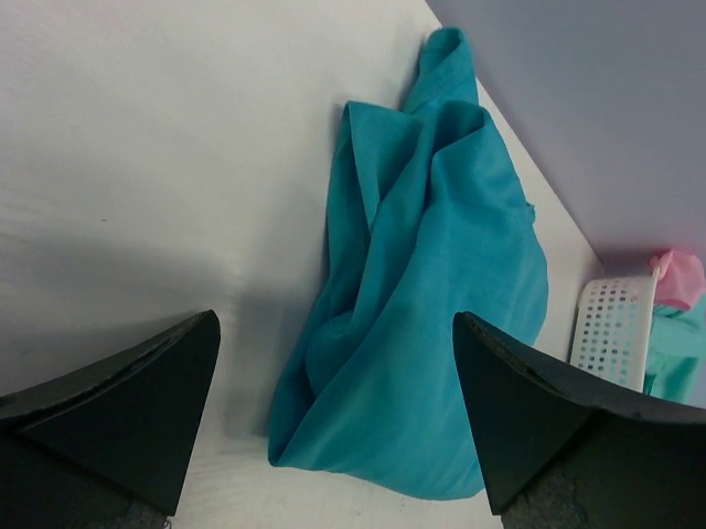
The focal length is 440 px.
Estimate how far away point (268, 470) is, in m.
0.18
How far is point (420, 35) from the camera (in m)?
0.24
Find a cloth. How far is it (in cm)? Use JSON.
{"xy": [432, 239], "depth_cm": 17.7}
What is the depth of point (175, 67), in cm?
13.5
